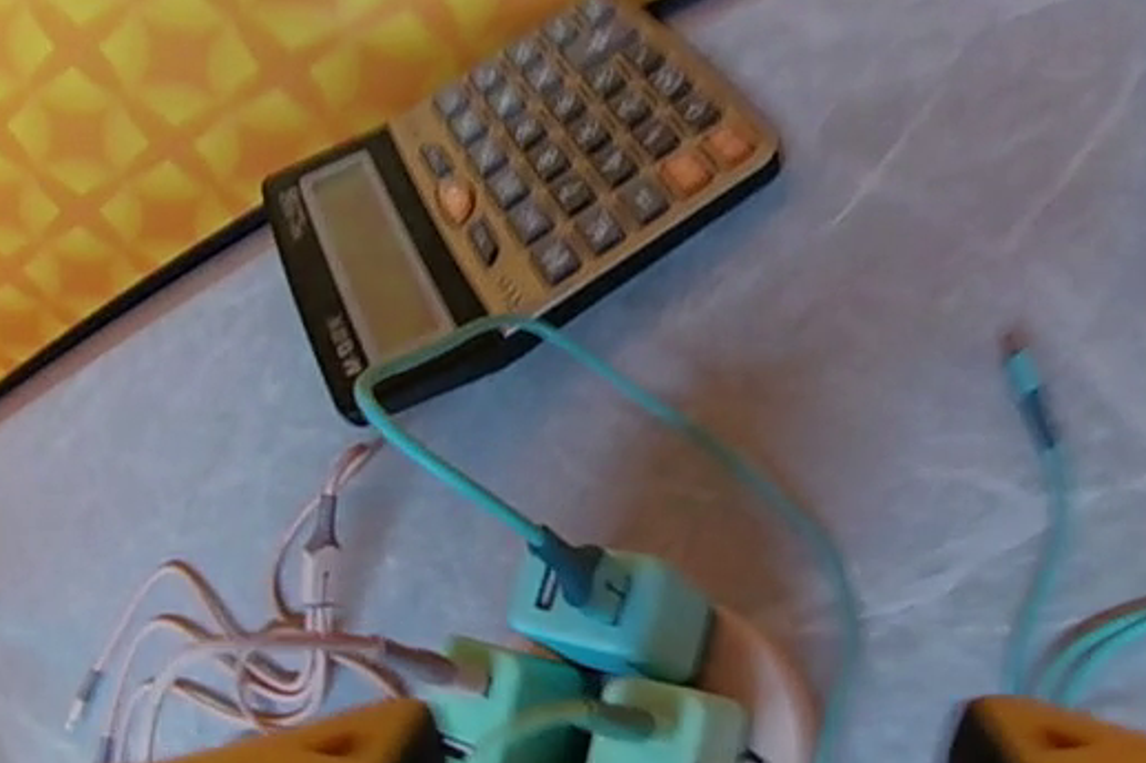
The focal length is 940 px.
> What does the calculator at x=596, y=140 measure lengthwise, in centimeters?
18.9 cm
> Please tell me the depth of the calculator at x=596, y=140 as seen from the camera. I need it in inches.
14.1 in
